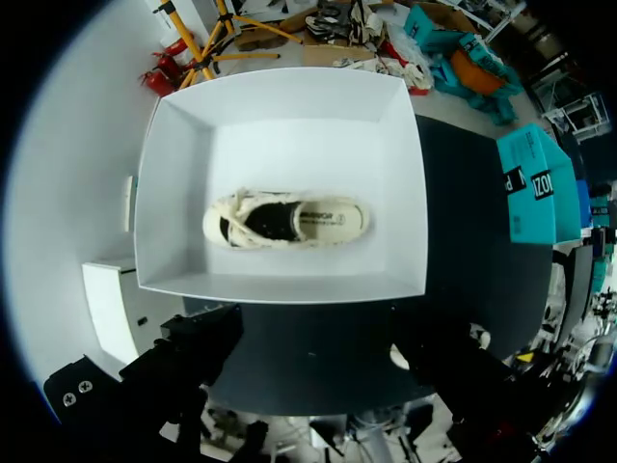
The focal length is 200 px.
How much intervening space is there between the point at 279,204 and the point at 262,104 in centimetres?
19.0

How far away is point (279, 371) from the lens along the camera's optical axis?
1.133 ft

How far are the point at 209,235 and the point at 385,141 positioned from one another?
1.110 ft

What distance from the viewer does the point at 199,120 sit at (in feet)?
0.991

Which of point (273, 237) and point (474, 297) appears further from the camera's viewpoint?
point (474, 297)

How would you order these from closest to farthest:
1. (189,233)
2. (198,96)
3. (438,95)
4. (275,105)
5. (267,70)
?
1. (267,70)
2. (198,96)
3. (275,105)
4. (189,233)
5. (438,95)

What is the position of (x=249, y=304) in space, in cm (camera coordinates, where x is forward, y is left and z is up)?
(34.3, 11.8, -12.2)

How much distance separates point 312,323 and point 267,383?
0.184 m

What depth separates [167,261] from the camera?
0.276m

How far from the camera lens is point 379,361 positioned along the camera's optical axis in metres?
0.348

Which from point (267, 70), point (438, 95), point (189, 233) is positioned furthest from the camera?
point (438, 95)

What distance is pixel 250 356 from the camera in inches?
13.55

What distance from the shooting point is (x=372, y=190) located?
346mm

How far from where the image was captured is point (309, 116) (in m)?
0.336

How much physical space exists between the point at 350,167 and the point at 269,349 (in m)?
0.373

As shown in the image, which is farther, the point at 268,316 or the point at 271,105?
the point at 268,316

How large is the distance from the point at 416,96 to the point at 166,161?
163.6 cm

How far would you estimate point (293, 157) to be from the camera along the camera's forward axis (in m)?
0.343

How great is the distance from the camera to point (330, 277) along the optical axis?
0.329 meters

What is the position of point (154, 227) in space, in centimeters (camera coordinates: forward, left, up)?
(24.6, 24.8, 1.5)

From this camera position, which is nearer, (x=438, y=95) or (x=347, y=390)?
(x=347, y=390)

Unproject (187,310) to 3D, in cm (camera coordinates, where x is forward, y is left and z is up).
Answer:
(34.2, 26.1, -15.1)

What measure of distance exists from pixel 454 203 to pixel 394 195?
0.176m
